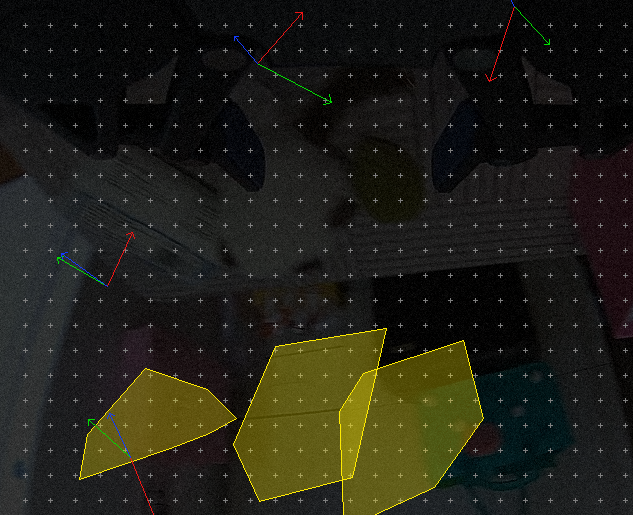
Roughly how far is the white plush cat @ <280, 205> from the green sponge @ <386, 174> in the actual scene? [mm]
64

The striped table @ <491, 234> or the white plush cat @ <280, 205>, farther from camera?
striped table

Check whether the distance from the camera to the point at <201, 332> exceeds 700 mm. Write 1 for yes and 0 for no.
1

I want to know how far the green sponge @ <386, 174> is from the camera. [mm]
239

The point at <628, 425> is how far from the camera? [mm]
787

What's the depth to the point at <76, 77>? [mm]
63

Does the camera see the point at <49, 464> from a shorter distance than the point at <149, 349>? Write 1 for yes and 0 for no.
1

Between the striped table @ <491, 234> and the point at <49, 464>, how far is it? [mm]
743

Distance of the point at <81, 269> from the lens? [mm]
762

